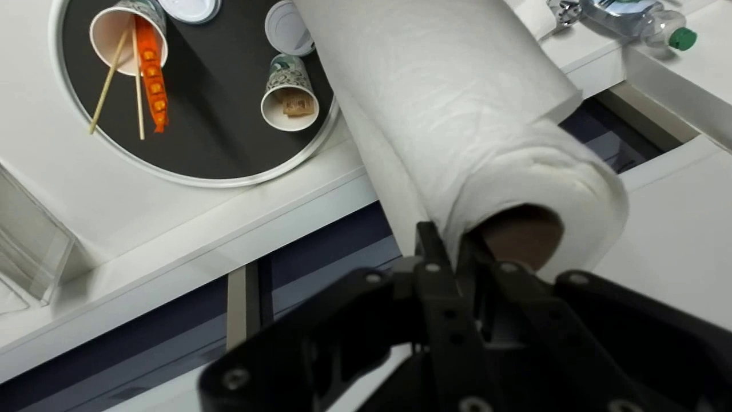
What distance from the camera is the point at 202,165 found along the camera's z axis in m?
0.807

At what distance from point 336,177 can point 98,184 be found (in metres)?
0.457

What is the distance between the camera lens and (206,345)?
3.441ft

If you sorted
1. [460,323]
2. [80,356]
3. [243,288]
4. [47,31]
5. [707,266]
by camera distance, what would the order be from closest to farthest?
[460,323]
[707,266]
[47,31]
[243,288]
[80,356]

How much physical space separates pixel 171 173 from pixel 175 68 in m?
0.214

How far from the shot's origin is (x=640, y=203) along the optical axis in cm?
62.9

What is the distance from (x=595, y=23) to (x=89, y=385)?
136.5 centimetres

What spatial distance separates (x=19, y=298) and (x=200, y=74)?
50.4cm

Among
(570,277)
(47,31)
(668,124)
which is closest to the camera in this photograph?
(570,277)

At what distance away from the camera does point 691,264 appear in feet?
1.816

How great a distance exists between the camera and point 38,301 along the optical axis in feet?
2.465

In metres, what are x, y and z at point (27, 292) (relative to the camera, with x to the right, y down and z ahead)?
(-0.598, 0.148, 0.736)

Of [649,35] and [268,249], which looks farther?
[268,249]

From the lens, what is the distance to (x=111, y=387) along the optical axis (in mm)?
1052

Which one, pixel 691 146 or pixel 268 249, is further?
pixel 268 249

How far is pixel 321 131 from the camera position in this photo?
812mm

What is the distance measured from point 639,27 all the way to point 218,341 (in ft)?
3.579

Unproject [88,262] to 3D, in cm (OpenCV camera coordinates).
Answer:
(-60.6, 11.8, 91.0)

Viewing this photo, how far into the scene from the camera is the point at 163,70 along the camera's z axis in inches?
26.66

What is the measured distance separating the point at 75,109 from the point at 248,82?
0.284 meters

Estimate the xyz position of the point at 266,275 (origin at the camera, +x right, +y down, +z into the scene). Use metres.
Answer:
(-0.242, 0.161, 0.995)

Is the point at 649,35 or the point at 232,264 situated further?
the point at 232,264

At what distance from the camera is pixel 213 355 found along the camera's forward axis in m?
1.083
